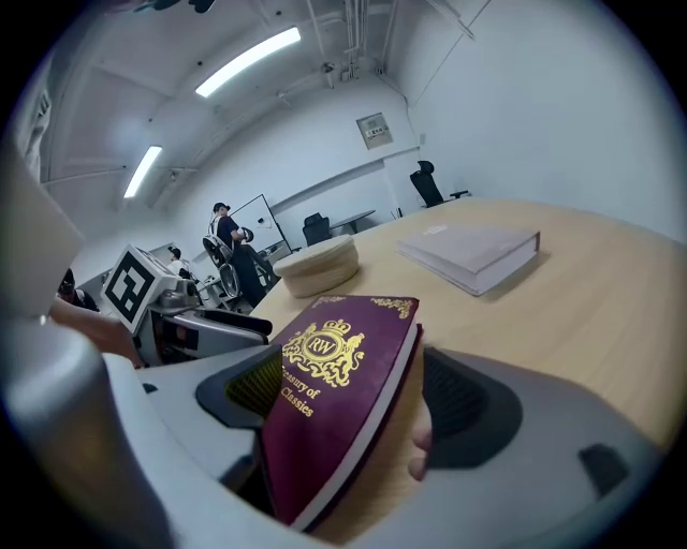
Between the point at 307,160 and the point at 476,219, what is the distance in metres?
2.780

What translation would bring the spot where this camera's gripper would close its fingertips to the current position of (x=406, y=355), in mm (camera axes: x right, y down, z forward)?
(59, 22, 25)

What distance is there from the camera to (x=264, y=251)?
227.5cm

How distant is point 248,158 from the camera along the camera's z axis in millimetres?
2307

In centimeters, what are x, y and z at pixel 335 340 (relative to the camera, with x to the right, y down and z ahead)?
(-1.2, 6.5, 14.6)

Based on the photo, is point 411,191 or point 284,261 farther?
point 411,191

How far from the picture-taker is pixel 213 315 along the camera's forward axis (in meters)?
0.175

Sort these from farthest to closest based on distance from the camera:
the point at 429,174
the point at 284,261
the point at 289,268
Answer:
the point at 429,174, the point at 284,261, the point at 289,268

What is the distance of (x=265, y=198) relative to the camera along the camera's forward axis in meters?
2.613

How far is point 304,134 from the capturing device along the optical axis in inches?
84.74

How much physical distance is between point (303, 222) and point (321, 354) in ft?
9.761

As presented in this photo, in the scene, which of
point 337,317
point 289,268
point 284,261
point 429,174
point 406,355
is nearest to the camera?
point 406,355

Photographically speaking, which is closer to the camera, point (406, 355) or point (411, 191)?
point (406, 355)

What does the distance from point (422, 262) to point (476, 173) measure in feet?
6.526

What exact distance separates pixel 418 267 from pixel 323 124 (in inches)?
118.72

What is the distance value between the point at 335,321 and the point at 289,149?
3.129 meters

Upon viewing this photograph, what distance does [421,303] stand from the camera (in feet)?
0.690

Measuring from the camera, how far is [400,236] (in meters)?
0.525

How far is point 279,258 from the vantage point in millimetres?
2521

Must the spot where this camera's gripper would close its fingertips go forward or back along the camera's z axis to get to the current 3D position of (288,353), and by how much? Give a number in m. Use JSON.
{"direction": "forward", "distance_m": 0.045}

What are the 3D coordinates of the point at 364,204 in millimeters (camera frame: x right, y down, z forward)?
(279, -1165, 2665)

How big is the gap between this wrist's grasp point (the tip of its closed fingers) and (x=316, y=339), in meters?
0.059

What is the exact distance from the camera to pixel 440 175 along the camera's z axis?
81.20 inches

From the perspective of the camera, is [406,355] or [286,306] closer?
[406,355]

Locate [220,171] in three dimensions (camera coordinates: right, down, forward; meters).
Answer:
(-2.498, -1.978, 2.385)

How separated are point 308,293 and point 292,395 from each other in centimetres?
27.4

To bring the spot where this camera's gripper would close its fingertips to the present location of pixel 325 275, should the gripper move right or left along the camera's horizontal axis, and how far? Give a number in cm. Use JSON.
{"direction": "left", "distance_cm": 4.2}
